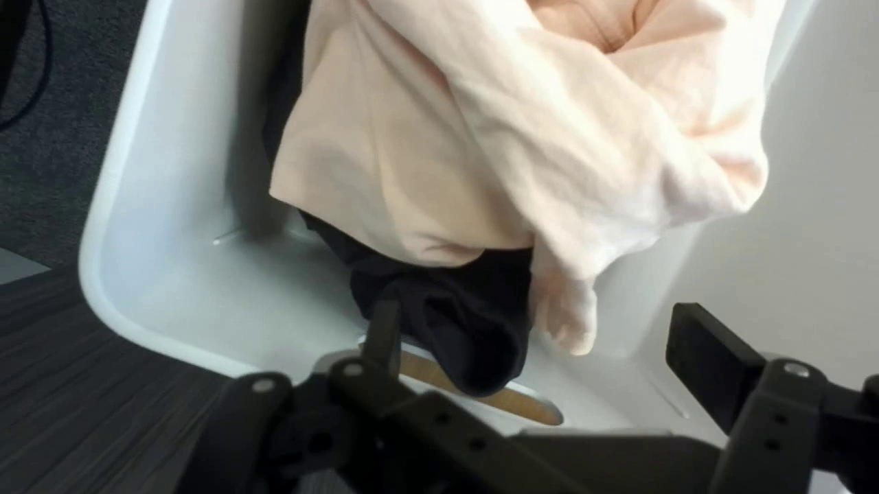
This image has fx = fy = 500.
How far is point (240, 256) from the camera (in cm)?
24.8
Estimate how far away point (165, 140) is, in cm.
17.6
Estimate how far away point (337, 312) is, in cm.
24.3
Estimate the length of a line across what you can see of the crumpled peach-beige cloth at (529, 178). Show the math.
Physical span ≈ 18.6 cm
Edge pixels: (271, 178), (767, 178)
Apparent span = 767 − 271 = 496 px
